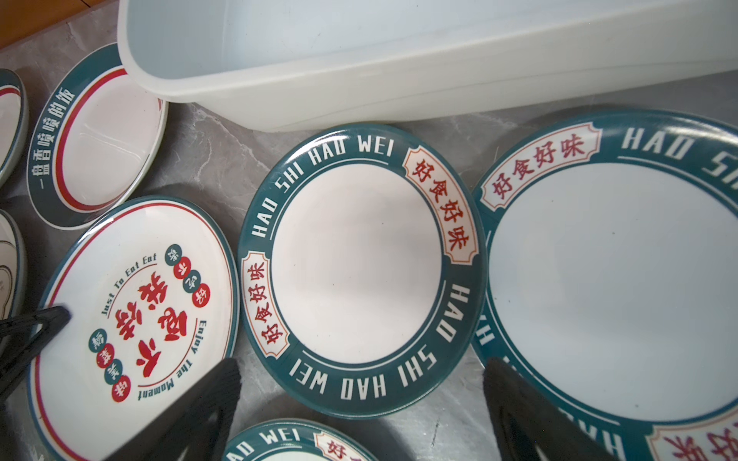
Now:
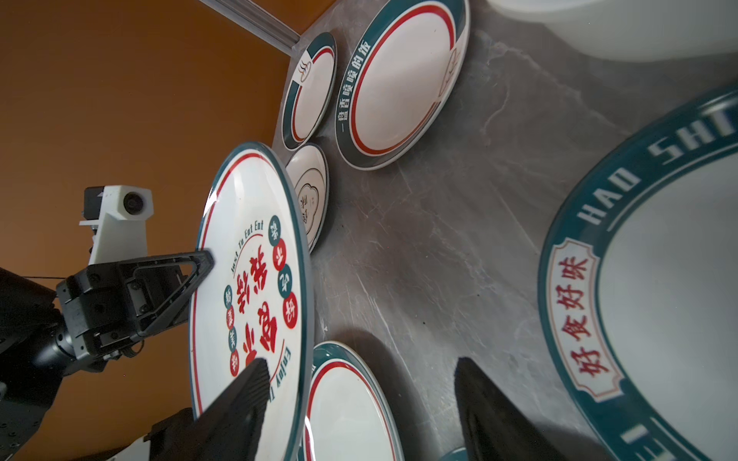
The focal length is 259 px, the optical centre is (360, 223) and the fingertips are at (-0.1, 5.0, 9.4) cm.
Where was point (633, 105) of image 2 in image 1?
[276, 158]
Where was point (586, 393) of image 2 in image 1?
[271, 356]
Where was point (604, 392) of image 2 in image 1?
[281, 349]
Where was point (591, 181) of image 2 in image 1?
[254, 209]
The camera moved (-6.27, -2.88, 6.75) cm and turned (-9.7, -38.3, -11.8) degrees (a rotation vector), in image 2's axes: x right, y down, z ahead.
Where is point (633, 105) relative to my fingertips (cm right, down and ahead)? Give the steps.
Match in image 1: (276, 158)
Lens distortion: small
With the camera's turn undone = (276, 158) rotated by (9.7, 38.3, 11.8) degrees = (478, 106)
Disparity in x = 478 - 633 = -155 px
Pixels from centre = 478 - 360 = 118 px
Depth = (focal length * move right - pixels from centre * move ahead) / disparity = (259 * (-6.27) - 118 * 6.75) / (-155) = (-1623.93 - 796.5) / (-155) = -2420.43 / (-155) = 15.6 cm
Right of the camera ~ 16.5 cm
Down from the camera ~ -6.6 cm
From the fingertips = (right, down, depth) - fingertips = (16.5, -6.6, 15.6) - (-0.1, 5.0, 9.4) = (16.6, -11.6, 6.2) cm
Between the fingers? no
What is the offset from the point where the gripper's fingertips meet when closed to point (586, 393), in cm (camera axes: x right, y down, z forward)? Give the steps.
Match in image 1: (271, 356)
Lens distortion: small
With the camera's turn undone = (271, 356) rotated by (9.7, 38.3, 11.8) degrees = (430, 300)
Disparity in x = 430 - 586 = -156 px
Pixels from centre = 430 - 360 = 70 px
Depth = (focal length * move right - pixels from centre * move ahead) / disparity = (259 * (-6.27) - 70 * 6.75) / (-156) = (-1623.93 - 472.5) / (-156) = -2096.43 / (-156) = 13.4 cm
Right of the camera ~ 11.7 cm
Down from the camera ~ 8.3 cm
From the fingertips = (right, down, depth) - fingertips = (11.7, 8.3, 13.4) - (-0.1, 5.0, 9.4) = (11.8, 3.3, 4.0) cm
Between the fingers? no
